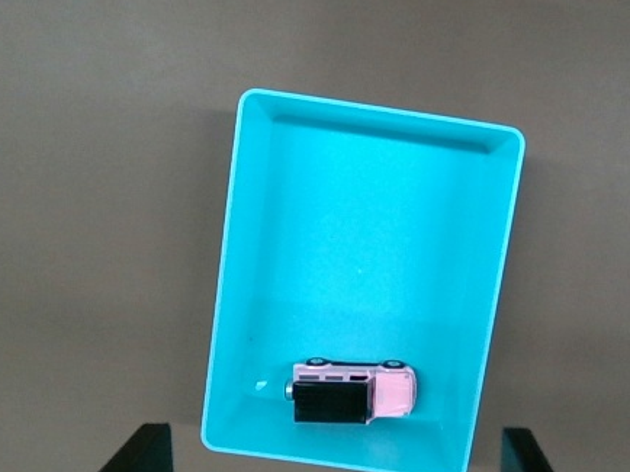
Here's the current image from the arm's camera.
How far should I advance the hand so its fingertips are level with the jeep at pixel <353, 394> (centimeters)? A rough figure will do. 37 centimeters from the fingertips.
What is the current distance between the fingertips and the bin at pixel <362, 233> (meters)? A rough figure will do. 0.42 meters, roughly.
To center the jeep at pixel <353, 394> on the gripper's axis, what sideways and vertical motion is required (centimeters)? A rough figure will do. Go 1 centimeter left and 14 centimeters down.
